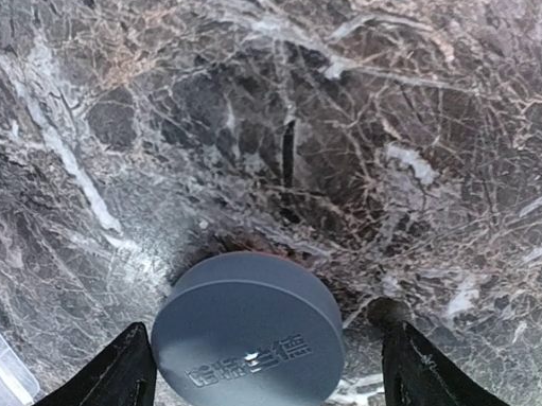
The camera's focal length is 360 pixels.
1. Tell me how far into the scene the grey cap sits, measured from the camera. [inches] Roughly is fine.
3 in
